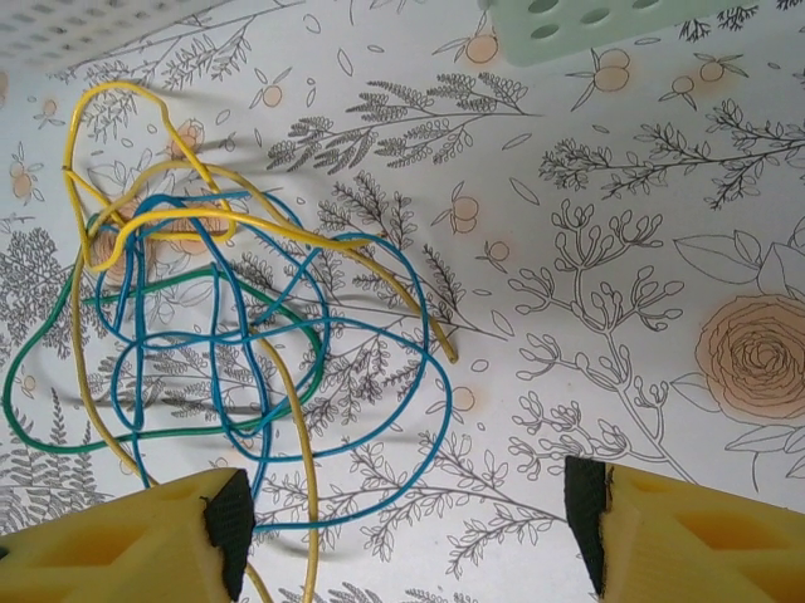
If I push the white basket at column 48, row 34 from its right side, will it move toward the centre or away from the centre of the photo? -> Away from the centre.
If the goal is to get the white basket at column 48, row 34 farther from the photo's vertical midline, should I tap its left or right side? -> Right.
